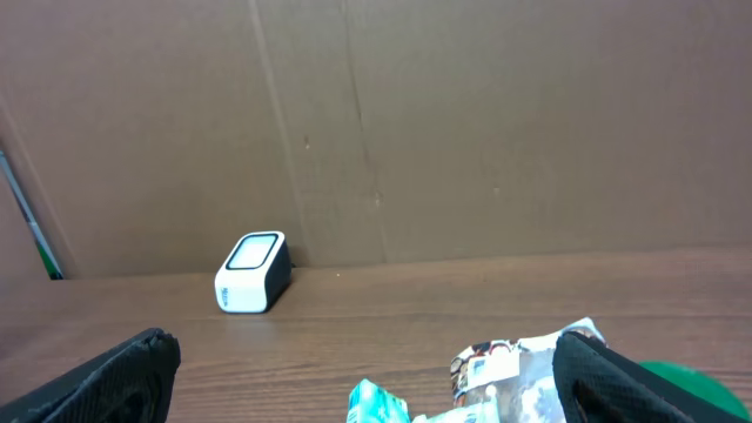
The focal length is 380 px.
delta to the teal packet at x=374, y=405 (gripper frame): 0 centimeters right / 21 centimeters down / 15 centimeters forward
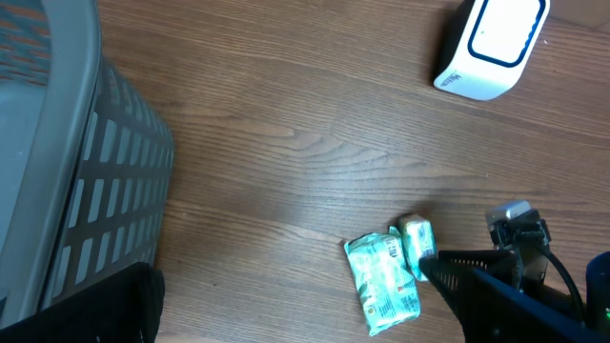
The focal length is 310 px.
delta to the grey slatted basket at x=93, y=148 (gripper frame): 12 centimeters left / 1 centimeter up / 9 centimeters forward
